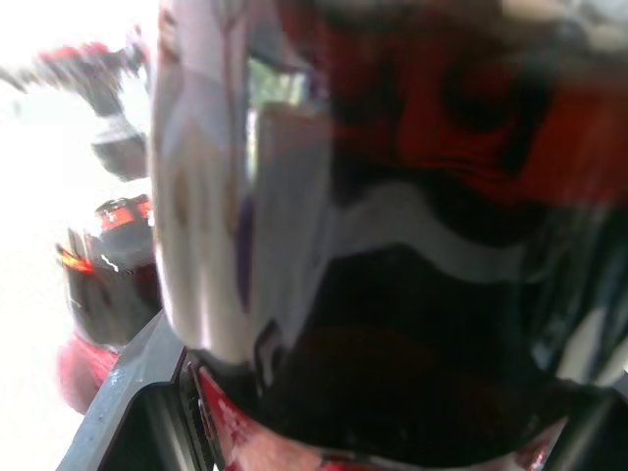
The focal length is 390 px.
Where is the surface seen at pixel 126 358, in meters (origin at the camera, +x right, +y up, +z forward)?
(-0.033, -0.022, 0.068)

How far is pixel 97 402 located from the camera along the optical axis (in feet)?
0.205

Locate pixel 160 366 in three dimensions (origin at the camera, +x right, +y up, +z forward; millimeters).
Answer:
(-26, -22, 66)

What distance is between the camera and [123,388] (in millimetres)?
63

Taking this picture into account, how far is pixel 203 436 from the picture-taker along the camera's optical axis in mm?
70

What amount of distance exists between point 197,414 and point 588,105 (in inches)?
2.97

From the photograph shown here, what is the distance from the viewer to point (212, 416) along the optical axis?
0.066 metres

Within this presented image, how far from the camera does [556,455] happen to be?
67mm

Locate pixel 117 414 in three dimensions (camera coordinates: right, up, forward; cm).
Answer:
(-3.1, -2.8, 6.0)

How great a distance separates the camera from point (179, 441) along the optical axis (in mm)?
69

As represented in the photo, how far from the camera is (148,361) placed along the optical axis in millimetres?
67

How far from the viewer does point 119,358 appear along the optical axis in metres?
0.068

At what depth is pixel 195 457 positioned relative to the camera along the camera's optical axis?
72mm
